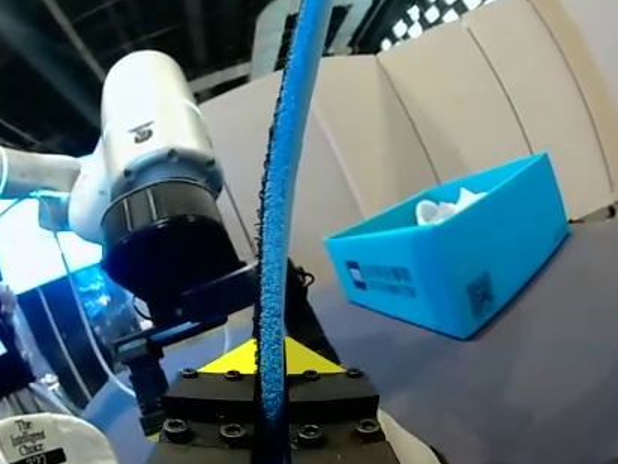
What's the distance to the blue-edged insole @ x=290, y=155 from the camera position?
I'd say 7.7 cm.
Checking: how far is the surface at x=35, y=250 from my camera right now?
Close to 124.3 cm.
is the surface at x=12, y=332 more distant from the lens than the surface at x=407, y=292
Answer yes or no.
Yes.
